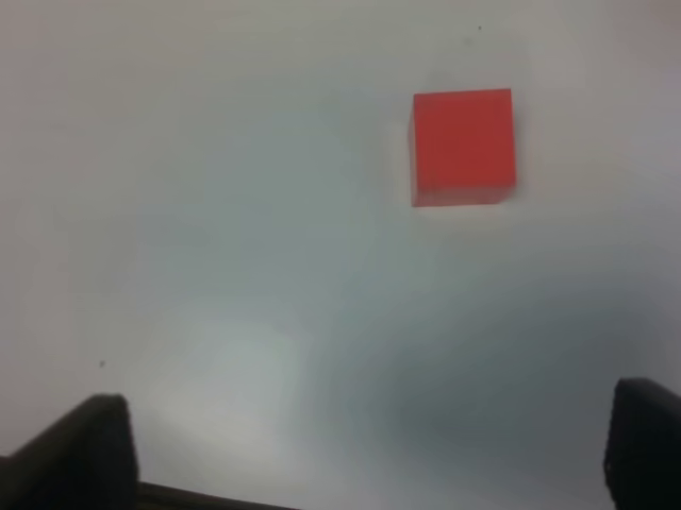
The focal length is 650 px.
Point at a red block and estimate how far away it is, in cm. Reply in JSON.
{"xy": [462, 143], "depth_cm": 26.7}
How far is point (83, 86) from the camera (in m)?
0.313
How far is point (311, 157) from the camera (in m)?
0.307
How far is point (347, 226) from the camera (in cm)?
30.2
